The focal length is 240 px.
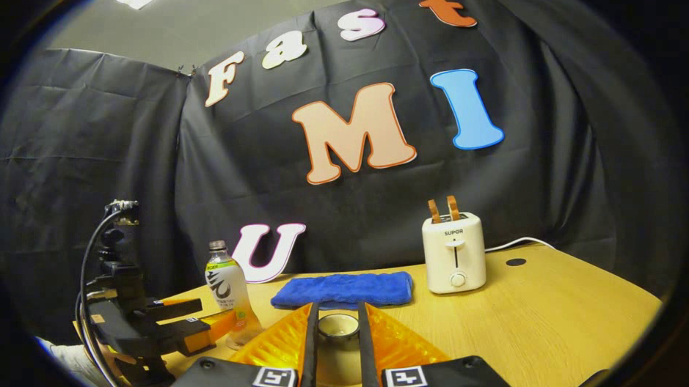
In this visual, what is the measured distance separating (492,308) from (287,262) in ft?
2.129

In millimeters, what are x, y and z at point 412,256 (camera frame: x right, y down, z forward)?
(214, 225, 695)

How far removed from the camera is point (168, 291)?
795mm

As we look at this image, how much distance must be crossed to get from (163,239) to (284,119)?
85.6 centimetres

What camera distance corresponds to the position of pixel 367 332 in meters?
0.101

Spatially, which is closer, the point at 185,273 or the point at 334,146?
the point at 334,146

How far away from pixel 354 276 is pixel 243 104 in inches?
37.39

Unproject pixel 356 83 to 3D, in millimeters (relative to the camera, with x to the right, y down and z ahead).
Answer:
(46, -453, 773)

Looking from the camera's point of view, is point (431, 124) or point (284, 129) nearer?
point (431, 124)

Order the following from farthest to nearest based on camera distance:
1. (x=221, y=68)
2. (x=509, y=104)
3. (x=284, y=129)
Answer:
(x=221, y=68)
(x=284, y=129)
(x=509, y=104)

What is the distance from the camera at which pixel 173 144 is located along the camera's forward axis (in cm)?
105.3

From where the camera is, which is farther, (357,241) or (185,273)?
(185,273)

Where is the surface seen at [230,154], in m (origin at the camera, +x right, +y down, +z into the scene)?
(-0.501, -0.202, 0.945)

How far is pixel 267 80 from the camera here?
0.920 meters

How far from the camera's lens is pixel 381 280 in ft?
1.588

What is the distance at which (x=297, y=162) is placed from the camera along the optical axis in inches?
32.61

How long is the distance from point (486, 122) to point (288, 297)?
773 millimetres

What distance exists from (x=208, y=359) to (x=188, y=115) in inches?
59.02

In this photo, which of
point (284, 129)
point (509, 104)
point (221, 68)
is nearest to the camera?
point (509, 104)

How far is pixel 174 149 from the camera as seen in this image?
3.461 ft

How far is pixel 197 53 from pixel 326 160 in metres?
1.619

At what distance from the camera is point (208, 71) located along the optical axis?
1.146 m

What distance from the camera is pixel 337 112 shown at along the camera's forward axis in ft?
2.583
